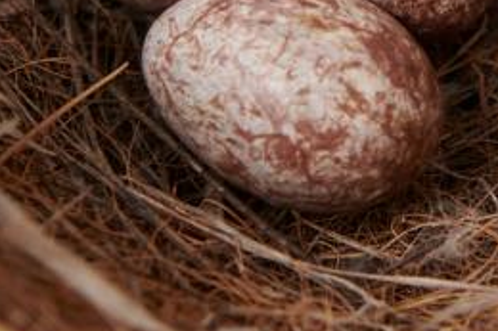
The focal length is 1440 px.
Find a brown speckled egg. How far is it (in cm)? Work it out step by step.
Location: (294, 92)
Edge pixels: (148, 39), (435, 142)
Size in the image = sqrt((435 - 148)^2 + (142 - 39)^2) = 305 px
Physical size ≈ 2.1 cm
Depth = focal length * physical size / size in the image = 1440 * 2.1 / 305 = 9.9 cm
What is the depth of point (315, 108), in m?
0.095
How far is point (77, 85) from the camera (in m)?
0.104
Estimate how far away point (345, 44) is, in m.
0.097
